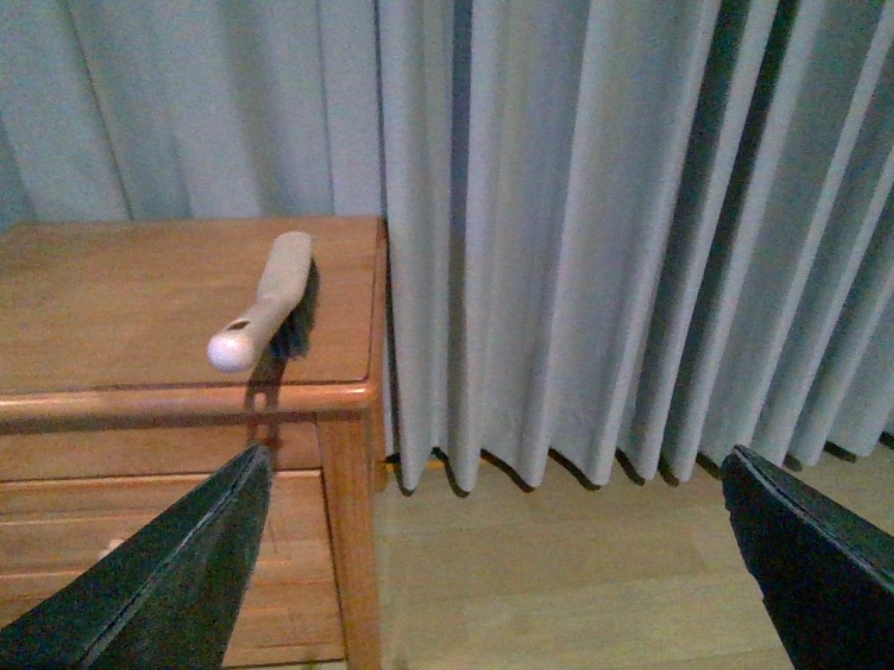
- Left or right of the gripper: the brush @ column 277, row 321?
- left
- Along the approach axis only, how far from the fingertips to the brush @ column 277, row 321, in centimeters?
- around 27.6 cm
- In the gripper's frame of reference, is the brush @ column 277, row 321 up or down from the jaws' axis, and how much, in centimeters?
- 11.8 cm down
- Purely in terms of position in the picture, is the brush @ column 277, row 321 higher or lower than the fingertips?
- higher
